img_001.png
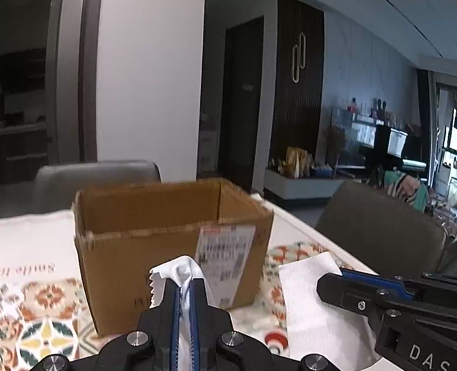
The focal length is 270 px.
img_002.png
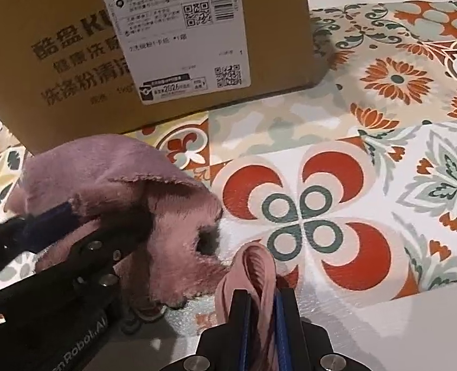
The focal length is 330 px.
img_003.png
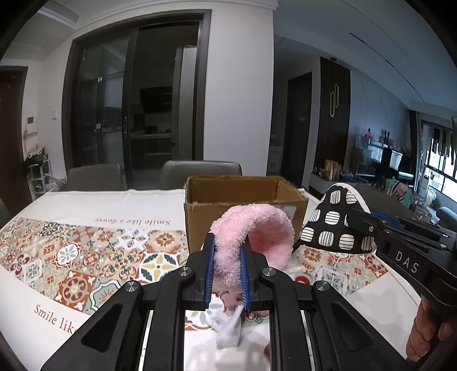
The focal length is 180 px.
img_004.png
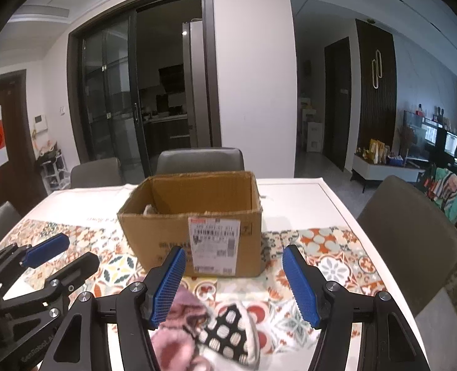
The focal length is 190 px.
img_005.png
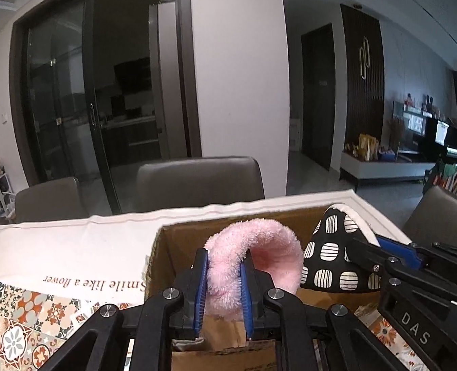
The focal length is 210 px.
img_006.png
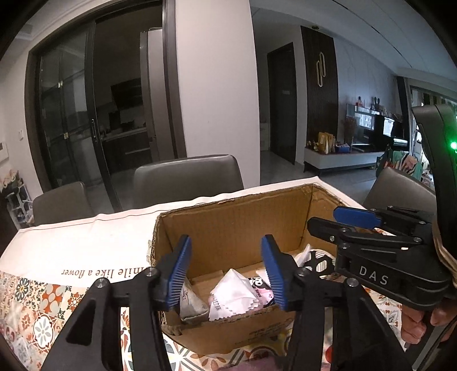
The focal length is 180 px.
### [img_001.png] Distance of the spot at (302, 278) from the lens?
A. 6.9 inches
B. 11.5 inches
A

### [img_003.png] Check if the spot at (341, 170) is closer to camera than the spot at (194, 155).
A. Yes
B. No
B

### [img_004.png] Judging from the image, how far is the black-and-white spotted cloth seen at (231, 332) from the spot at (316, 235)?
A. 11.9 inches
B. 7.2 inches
A

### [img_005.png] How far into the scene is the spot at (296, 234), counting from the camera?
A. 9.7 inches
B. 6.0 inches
A

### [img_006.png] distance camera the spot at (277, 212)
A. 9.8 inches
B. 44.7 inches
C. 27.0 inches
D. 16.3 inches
A

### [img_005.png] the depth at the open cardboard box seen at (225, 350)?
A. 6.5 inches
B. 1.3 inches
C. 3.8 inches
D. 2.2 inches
C

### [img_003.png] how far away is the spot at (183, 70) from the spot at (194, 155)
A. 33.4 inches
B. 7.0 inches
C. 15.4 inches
A

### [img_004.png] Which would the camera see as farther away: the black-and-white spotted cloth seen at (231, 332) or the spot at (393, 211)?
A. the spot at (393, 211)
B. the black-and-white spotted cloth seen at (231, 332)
A

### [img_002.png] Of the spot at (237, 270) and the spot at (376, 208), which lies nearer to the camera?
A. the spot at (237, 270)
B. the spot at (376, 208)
A

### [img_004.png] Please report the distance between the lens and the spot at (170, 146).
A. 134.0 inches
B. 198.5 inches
A

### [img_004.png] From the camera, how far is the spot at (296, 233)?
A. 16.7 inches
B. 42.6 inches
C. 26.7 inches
A

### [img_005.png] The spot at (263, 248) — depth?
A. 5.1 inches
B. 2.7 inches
A

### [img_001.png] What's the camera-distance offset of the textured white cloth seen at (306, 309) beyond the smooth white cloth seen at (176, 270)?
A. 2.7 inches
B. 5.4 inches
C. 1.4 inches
C

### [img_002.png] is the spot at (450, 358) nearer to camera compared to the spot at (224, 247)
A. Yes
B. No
A

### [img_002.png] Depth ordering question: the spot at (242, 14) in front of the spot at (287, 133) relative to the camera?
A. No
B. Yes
B

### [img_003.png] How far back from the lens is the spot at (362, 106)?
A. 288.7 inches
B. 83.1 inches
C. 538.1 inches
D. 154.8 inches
B

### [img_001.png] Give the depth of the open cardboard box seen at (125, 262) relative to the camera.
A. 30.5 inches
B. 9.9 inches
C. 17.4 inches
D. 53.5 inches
B

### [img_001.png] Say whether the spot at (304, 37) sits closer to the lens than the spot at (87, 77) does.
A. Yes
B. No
B

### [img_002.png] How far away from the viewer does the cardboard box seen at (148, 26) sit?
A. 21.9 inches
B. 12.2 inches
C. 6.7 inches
C

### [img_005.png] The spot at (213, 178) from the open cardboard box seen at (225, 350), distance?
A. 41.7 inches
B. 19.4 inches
B

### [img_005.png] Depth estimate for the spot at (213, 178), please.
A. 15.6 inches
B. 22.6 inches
B

